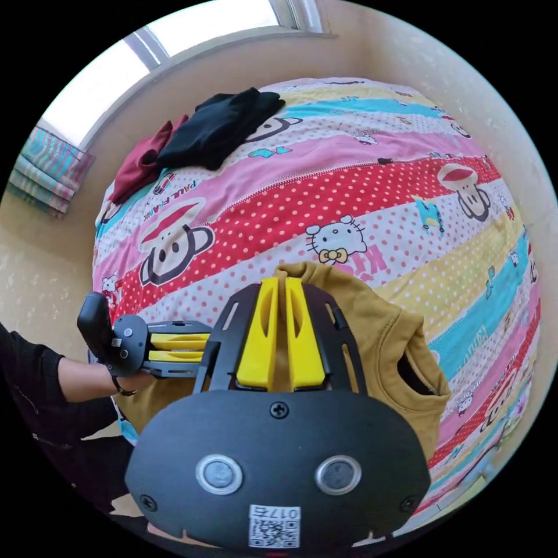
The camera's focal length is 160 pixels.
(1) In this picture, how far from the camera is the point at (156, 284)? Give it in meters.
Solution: 0.280
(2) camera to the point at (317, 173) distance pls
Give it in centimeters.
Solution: 25.3
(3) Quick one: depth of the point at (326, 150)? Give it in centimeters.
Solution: 26.1
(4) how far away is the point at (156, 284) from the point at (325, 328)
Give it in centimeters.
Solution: 34.3
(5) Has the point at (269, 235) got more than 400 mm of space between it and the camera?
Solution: No
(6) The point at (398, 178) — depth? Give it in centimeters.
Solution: 22.7
